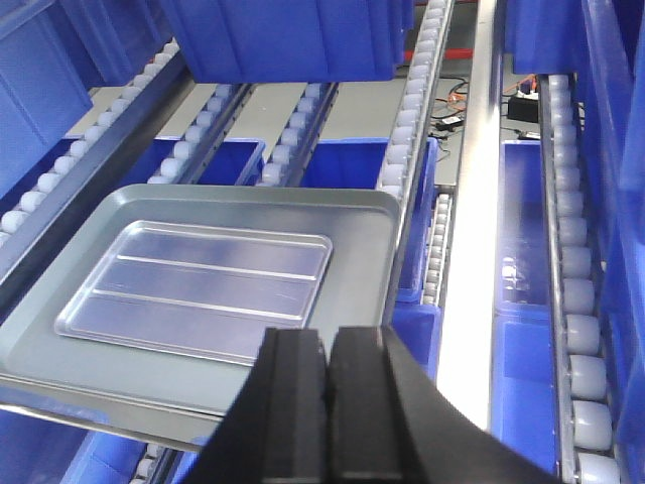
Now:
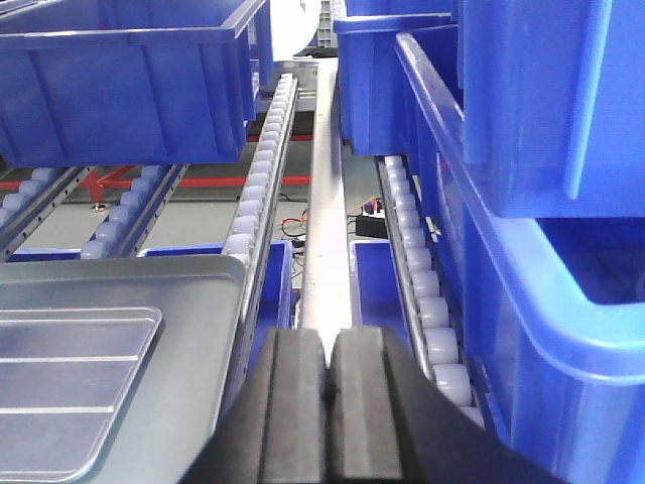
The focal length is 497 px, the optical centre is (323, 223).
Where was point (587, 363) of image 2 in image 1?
out of view
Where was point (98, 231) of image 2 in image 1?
[274, 153]
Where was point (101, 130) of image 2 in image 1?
[271, 49]
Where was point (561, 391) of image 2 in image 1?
out of view
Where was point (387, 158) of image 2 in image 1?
[551, 77]
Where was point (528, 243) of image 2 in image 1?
out of view
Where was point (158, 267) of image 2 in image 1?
[327, 198]
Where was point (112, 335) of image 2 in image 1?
[295, 255]
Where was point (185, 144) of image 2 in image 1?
[345, 62]
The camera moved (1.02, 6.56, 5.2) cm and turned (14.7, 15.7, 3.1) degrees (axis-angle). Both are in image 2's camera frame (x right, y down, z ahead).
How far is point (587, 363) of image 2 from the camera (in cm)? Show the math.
Same point in image 1: out of view, so can't triangulate
Depth by eye ≈ 14.9 cm
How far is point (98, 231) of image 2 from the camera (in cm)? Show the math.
Same point in image 1: (274, 153)
Lens distortion: small
Without the rotation = (274, 153) rotated by (-14.7, -15.7, -3.1) degrees = (128, 288)
Parallax in y = 288 − 231 = 57 px
Pixels from centre = 288 − 223 = 65 px
Depth = (focal length × move down − pixels from centre × move ahead) ÷ parallax = (497 × 6.56 − 65 × 5.2) ÷ 57 = (3260.32 − 338) ÷ 57 = 2922.32 ÷ 57 = 51.3 cm
